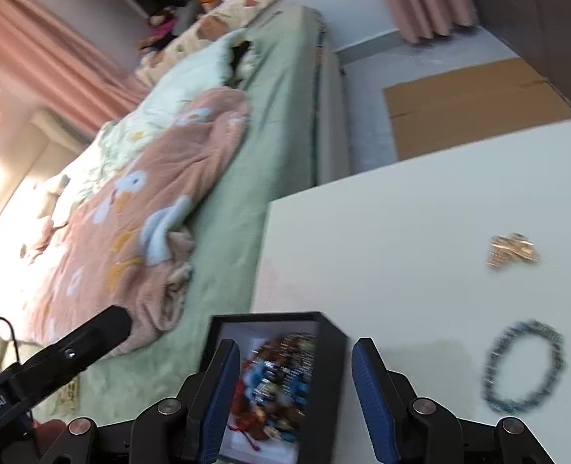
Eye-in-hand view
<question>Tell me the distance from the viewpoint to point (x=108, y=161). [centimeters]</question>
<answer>Maybe 102.7 cm.</answer>
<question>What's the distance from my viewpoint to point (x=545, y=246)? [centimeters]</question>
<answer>18.4 cm.</answer>
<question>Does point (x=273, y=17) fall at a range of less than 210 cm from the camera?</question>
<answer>yes</answer>
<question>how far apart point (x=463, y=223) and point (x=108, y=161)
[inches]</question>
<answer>Straight line: 45.9 in.</answer>
